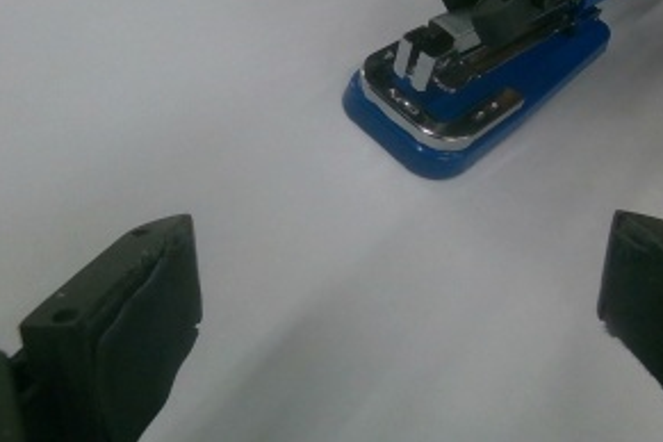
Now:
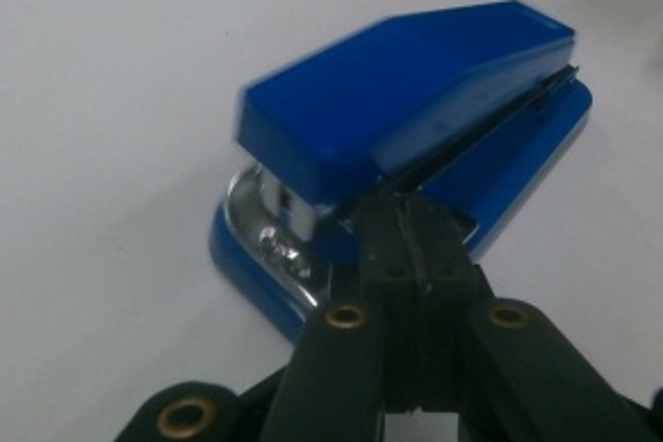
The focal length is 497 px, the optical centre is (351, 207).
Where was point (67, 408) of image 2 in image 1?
[267, 187]
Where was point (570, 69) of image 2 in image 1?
[595, 10]
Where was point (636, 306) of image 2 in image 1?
[625, 167]
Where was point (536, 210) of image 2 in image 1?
[562, 105]
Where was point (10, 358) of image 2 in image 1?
[227, 158]
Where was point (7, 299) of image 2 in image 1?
[217, 126]
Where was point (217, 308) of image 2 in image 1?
[351, 143]
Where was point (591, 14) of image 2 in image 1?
out of view
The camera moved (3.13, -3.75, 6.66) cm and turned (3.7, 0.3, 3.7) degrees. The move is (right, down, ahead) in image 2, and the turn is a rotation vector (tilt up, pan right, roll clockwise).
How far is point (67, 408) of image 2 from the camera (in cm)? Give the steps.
Same point in image 1: (267, 187)
Lens distortion: small
With the camera's turn undone = (267, 187) rotated by (-3.7, -0.3, -3.7) degrees = (264, 225)
Shift in x = 264 - 67 = 197 px
Pixels from centre = 264 - 351 = -87 px
Depth = (focal length * move right - pixels from centre * move ahead) / shift = (497 * 3.13 - (-87) * 6.66) / 197 = (1555.61 - (-579.42)) / 197 = 2135.03 / 197 = 10.8 cm
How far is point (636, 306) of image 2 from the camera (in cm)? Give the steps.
Same point in image 1: (625, 167)
Lens distortion: small
With the camera's turn undone = (625, 167) rotated by (-3.7, -0.3, -3.7) degrees = (618, 182)
Shift in y = 182 - 306 = -124 px
Pixels from centre = 182 - 207 = -25 px
Depth = (focal length * move down - pixels from centre * move ahead) / shift = (497 * (-3.75) - (-25) * 6.66) / (-124) = (-1863.75 - (-166.5)) / (-124) = -1697.25 / (-124) = 13.7 cm
